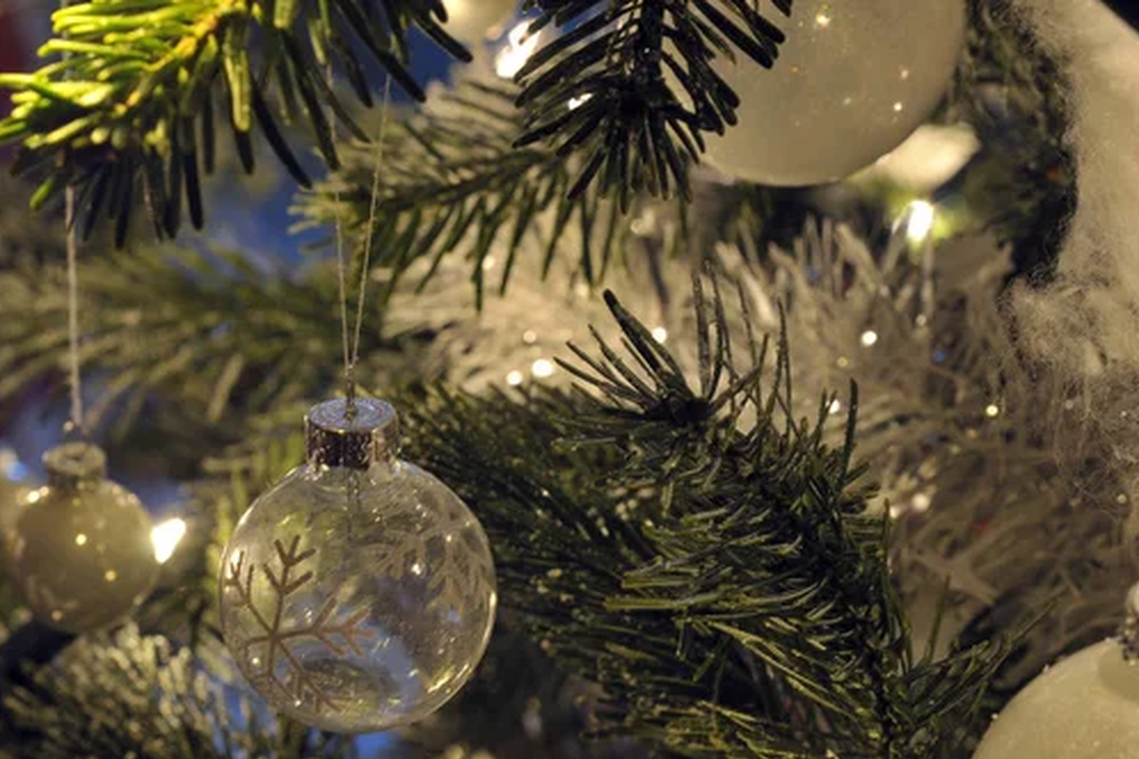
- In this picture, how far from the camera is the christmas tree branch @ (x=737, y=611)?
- about 38.5 centimetres
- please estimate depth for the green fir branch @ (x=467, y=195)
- about 49.6 centimetres
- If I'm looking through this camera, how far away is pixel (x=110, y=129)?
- about 40.0 centimetres
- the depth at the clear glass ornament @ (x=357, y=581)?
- about 40.1 centimetres
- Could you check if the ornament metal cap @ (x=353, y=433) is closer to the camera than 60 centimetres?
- yes
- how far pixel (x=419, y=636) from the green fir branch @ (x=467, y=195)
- about 12.8 centimetres
